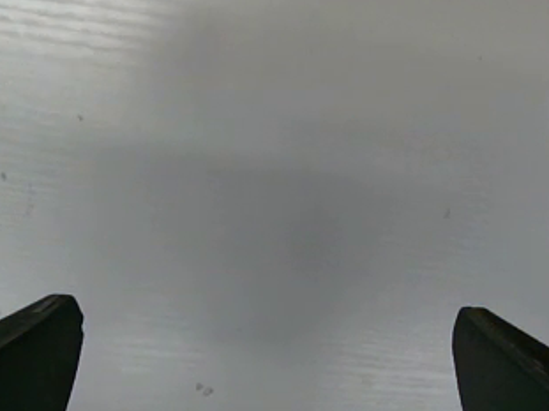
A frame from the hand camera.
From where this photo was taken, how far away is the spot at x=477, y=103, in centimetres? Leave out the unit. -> 31.6
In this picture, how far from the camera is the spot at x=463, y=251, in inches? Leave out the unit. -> 13.0
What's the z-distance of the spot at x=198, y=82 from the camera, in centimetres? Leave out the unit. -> 29.6
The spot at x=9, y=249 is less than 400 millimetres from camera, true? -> yep
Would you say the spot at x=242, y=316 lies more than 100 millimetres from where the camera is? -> yep
